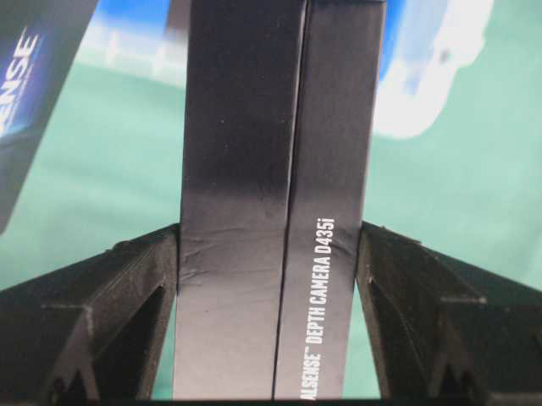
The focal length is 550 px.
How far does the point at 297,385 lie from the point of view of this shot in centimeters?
15.8

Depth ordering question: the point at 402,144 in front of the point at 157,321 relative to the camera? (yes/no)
No

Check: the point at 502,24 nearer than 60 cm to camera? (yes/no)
Yes

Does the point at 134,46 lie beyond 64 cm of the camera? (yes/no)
No

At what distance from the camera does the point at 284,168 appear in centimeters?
14.2

